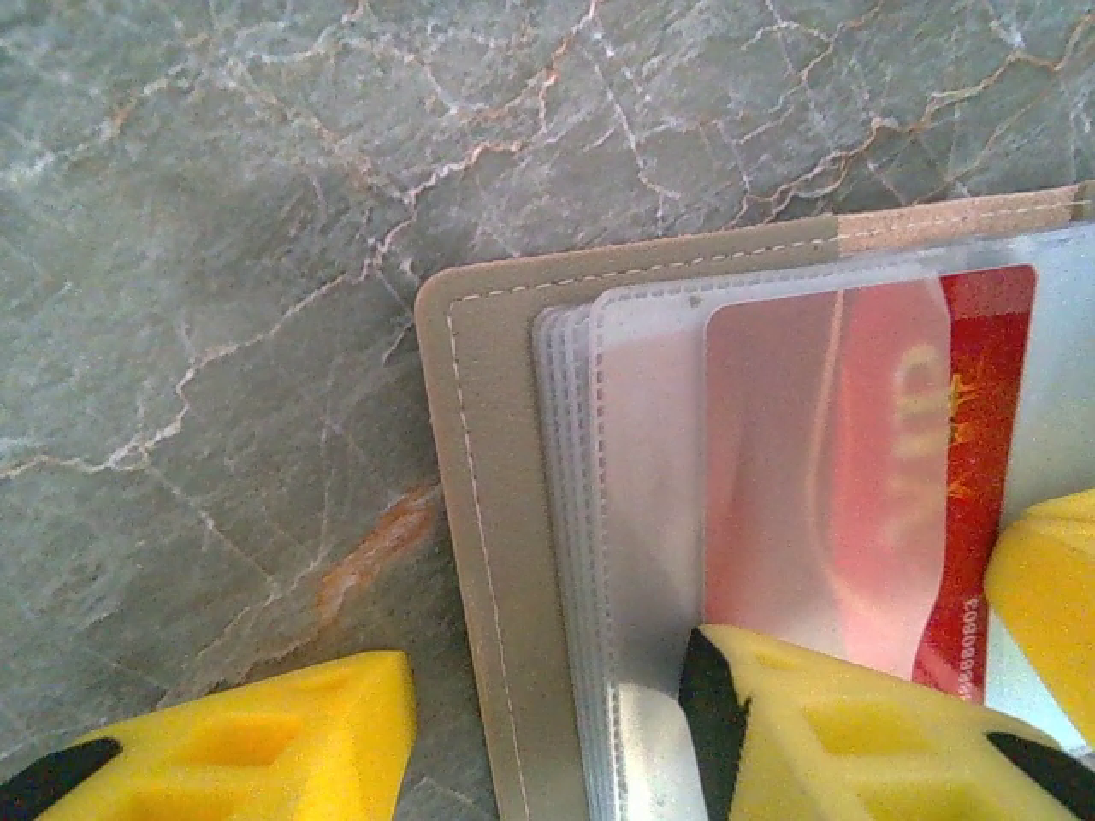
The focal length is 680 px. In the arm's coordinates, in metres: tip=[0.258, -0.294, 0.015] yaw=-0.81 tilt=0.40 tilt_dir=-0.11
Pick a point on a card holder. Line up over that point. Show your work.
Card holder: at (471, 513)
Spot straight below the gripper: (540, 648)
Offset right in the picture: about -0.010 m
Offset up in the picture: about 0.022 m
Picture right, in the arm's axes = (cos(yaw), sin(yaw)) = (cos(-0.81), sin(-0.81)) = (0.689, -0.724)
Picture up, in the arm's axes = (-sin(yaw), cos(yaw)) = (0.724, 0.689)
Move = offset right * picture right + offset up * picture up = -0.010 * (0.689, -0.724) + 0.022 * (0.724, 0.689) = (0.009, 0.022) m
Target = tip + move = (0.258, -0.294) + (0.009, 0.022) = (0.267, -0.272) m
Distance to move = sqrt(0.009^2 + 0.022^2) = 0.024 m
Lined up before the move (within 0.02 m)? 0.024 >= 0.02, so no
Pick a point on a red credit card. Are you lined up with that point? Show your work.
Red credit card: at (967, 428)
Spot straight below the gripper: (540, 648)
Offset right in the picture: about 0.066 m
Offset up in the picture: about 0.028 m
Picture right, in the arm's axes = (cos(yaw), sin(yaw)) = (cos(-0.81), sin(-0.81)) = (0.689, -0.724)
Picture up, in the arm's axes = (-sin(yaw), cos(yaw)) = (0.724, 0.689)
Move = offset right * picture right + offset up * picture up = 0.066 * (0.689, -0.724) + 0.028 * (0.724, 0.689) = (0.066, -0.028) m
Target = tip + move = (0.258, -0.294) + (0.066, -0.028) = (0.324, -0.322) m
Distance to move = sqrt(0.066^2 + (-0.028)^2) = 0.072 m
Lined up (within 0.02 m)? 0.072 >= 0.02, so no
